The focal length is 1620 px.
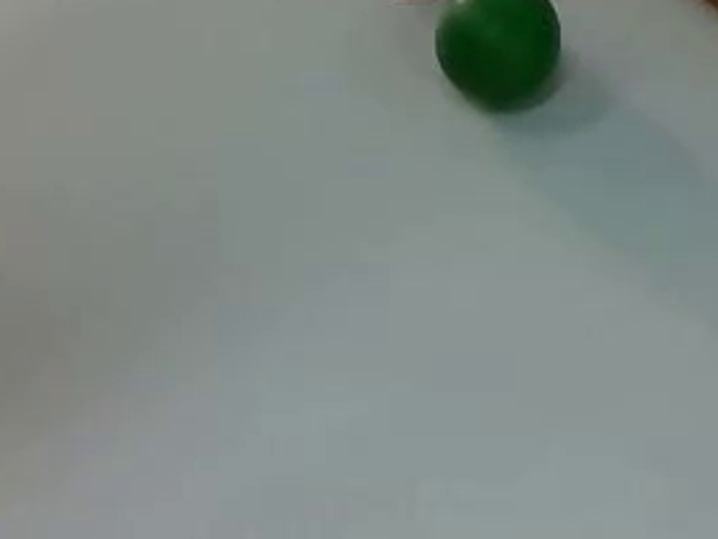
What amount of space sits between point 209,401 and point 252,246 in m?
0.06

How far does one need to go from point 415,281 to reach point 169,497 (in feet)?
0.35

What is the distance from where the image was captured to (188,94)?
0.58 meters

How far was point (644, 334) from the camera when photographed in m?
0.50

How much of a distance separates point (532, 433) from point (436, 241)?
81 mm

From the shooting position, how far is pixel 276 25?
60.1 centimetres

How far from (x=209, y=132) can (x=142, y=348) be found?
0.10 m

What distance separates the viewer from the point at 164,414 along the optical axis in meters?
0.49

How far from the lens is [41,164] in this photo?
559 mm

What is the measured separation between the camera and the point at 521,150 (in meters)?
0.55

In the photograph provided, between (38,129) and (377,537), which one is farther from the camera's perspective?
(38,129)

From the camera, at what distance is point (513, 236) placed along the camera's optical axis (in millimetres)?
526

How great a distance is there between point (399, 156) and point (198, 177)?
0.07 metres

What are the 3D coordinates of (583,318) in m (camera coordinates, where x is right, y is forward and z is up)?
(0.070, 0.502, -0.015)

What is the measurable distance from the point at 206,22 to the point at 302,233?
11.4 centimetres

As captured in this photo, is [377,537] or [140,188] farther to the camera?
[140,188]

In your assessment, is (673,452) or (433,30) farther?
(433,30)

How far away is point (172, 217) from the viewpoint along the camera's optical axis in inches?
21.21

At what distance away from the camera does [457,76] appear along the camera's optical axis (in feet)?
1.82

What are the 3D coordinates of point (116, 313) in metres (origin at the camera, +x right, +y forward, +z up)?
(-0.076, 0.512, -0.014)

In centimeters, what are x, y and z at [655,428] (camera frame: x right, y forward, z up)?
(8.7, 47.2, -4.7)
